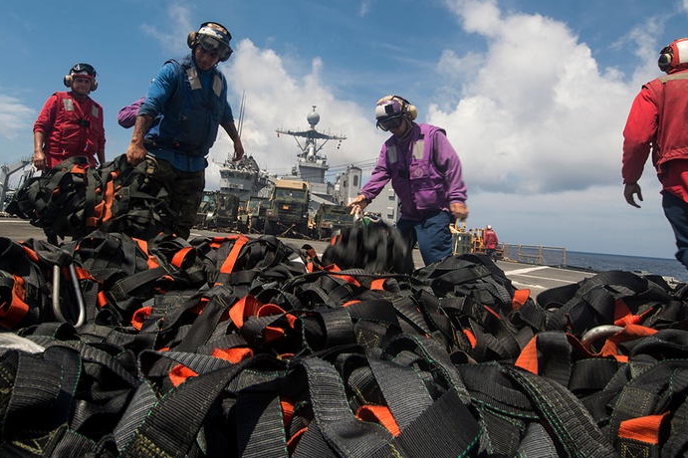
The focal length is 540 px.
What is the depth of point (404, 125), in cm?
376.5
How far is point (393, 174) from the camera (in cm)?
383.9
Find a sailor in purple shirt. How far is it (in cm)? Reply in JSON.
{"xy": [417, 177], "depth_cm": 366.2}
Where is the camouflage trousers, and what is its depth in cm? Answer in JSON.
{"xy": [180, 194], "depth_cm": 340.7}
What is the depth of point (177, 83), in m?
3.333
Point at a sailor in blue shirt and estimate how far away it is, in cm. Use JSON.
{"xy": [185, 121], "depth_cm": 335.4}
